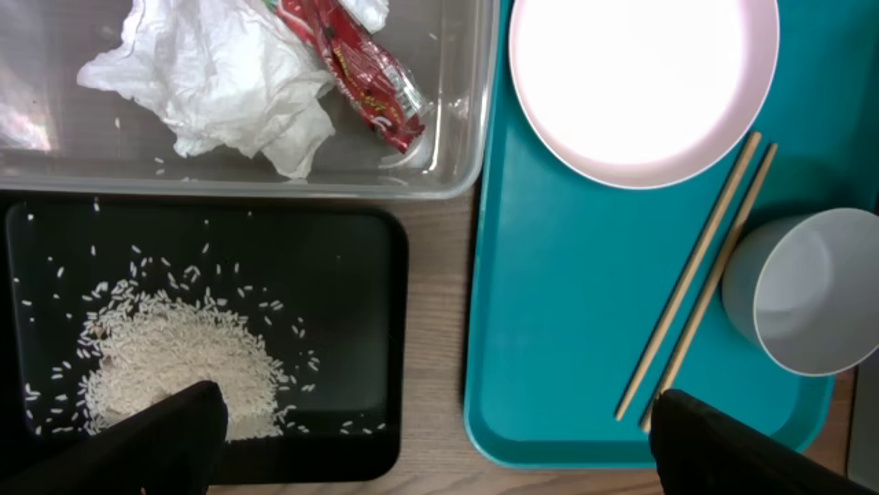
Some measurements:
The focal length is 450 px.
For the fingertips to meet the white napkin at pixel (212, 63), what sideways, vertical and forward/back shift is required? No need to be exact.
Left 12 centimetres; up 6 centimetres; forward 19 centimetres

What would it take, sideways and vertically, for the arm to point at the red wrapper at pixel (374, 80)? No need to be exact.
Left 4 centimetres; up 5 centimetres

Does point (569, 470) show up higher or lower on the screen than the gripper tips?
Lower

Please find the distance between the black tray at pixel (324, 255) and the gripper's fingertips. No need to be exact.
Approx. 23 centimetres

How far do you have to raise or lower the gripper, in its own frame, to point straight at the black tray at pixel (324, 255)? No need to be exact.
Down 7 centimetres

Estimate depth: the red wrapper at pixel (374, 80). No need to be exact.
Approx. 27 centimetres

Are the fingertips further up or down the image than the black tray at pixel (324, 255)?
Down

